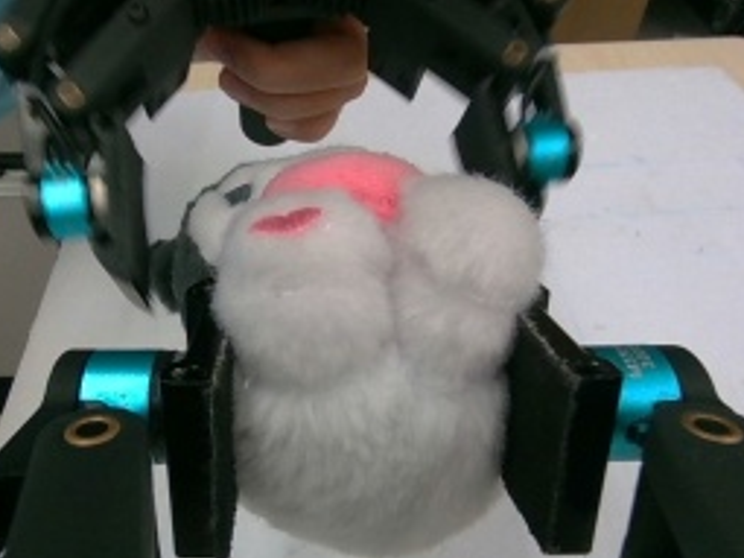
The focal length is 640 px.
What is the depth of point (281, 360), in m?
0.087
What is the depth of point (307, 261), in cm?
8.9
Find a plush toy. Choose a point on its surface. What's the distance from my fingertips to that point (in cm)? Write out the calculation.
Where the fingertips would meet: at (344, 345), depth ≈ 11.2 cm
Plush toy: at (374, 261), depth ≈ 9.1 cm
Ahead = object depth - fingertip depth = 9.1 - 11.2 = -2.1 cm
Right of the fingertips ≈ 0.3 cm
Down from the fingertips ≈ -1.4 cm
Total distance = √(ahead² + right² + down²) = √((-2.1)² + 0.3² + (-1.4)²) = 2.5 cm
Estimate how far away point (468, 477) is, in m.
0.094
